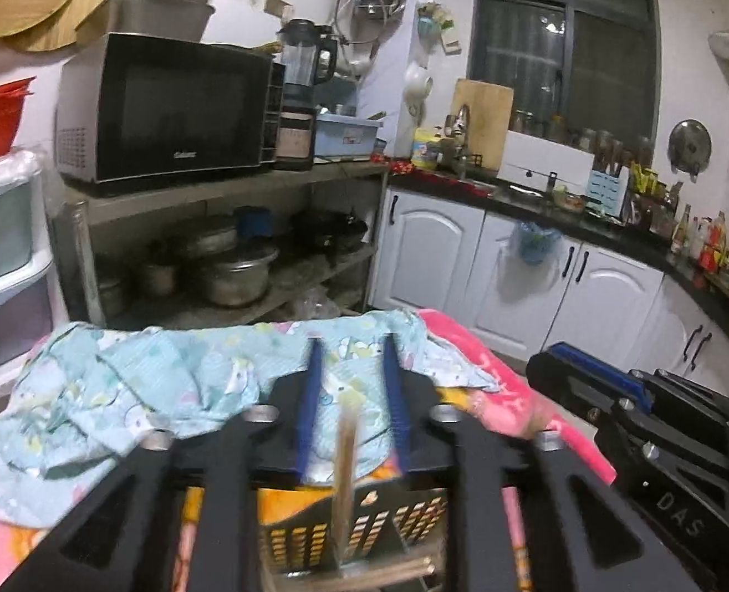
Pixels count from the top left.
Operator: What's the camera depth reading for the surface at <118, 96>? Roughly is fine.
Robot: 0.37 m
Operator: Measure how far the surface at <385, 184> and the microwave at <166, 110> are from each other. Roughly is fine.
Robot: 1.00 m
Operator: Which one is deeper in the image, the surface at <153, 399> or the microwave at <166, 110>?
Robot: the microwave at <166, 110>
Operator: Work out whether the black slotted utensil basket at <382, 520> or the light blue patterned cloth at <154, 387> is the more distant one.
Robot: the light blue patterned cloth
